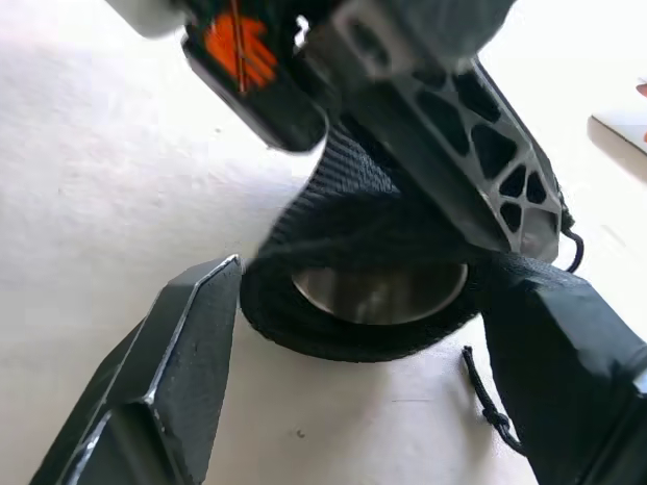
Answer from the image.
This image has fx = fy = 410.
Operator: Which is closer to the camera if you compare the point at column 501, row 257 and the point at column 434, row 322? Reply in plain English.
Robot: That would be the point at column 501, row 257.
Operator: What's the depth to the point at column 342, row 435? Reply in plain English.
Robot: Roughly 112 millimetres.
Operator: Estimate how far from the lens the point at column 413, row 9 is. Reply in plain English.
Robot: Roughly 64 millimetres.
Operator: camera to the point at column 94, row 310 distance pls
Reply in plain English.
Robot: Somewhere near 128 millimetres.
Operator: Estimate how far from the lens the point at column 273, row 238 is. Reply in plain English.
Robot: I'd estimate 110 millimetres.
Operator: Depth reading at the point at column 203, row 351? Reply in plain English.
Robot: 74 millimetres, roughly.
